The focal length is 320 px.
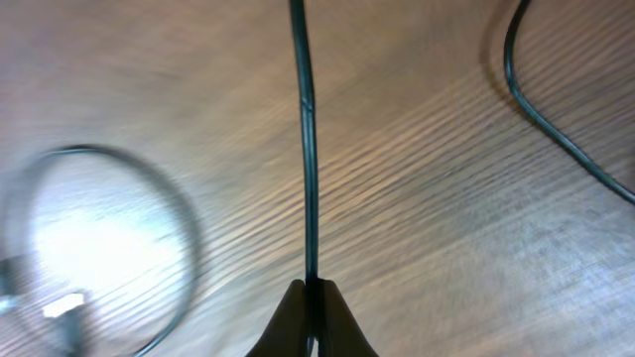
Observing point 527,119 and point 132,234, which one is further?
point 132,234

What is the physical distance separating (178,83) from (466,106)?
5.17 inches

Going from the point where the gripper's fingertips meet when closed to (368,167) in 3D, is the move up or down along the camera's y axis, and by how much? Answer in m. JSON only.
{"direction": "up", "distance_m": 0.040}

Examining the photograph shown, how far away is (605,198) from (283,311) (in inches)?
6.05

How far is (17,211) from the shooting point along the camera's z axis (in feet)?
0.54

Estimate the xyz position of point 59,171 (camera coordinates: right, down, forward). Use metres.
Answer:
(-0.129, -0.003, 0.160)

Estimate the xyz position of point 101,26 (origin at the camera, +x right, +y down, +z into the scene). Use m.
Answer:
(-0.099, -0.071, 0.149)

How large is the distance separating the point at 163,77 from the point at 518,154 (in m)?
0.17

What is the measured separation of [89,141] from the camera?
0.16 meters

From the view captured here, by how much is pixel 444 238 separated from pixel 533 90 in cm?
7.5

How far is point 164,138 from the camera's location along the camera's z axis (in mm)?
153

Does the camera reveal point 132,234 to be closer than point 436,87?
No

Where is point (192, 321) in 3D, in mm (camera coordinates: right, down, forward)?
(-63, 74, 165)

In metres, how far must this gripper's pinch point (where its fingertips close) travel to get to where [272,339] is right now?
0.04

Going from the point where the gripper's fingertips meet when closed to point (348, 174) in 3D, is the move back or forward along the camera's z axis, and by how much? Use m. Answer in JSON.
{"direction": "forward", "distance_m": 0.054}

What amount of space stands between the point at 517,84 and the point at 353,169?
0.08m

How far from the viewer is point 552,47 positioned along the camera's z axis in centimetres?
13.4

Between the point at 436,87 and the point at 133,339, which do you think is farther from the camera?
the point at 133,339

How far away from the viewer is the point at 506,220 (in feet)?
0.48

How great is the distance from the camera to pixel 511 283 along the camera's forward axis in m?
0.15

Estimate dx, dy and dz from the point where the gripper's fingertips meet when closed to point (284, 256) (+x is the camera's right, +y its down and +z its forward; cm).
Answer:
(-1.4, 0.3, 6.2)

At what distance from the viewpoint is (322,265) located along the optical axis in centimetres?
15.5

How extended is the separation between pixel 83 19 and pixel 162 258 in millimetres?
120

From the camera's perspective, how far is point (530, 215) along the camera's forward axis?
14.4cm

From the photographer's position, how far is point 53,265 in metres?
0.17
